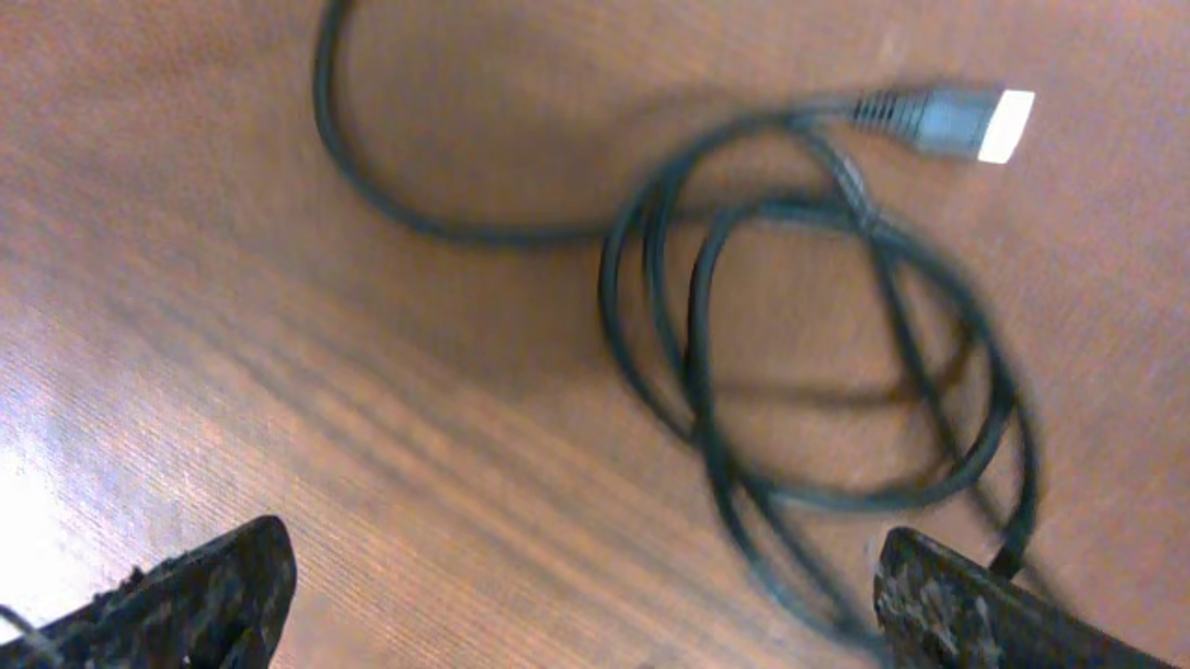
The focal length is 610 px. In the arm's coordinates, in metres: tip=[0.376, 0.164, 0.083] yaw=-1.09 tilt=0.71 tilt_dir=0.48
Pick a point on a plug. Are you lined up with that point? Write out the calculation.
Plug: at (952, 121)
Where the gripper would land if lowered vertically: (590, 532)
Gap right in the picture ≈ 0.127 m
Gap up in the picture ≈ 0.138 m
Picture right, in the arm's axes = (cos(yaw), sin(yaw)) = (cos(-1.09), sin(-1.09)) = (0.462, -0.887)
Picture up, in the arm's axes = (-sin(yaw), cos(yaw)) = (0.887, 0.462)
Move = gap right * picture right + gap up * picture up = 0.127 * (0.462, -0.887) + 0.138 * (0.887, 0.462) = (0.181, -0.049) m
Target = tip + move = (0.376, 0.164) + (0.181, -0.049) = (0.557, 0.115) m
Distance to move = sqrt(0.181^2 + (-0.049)^2) = 0.188 m
Lined up (within 0.02 m)? 0.188 >= 0.02, so no
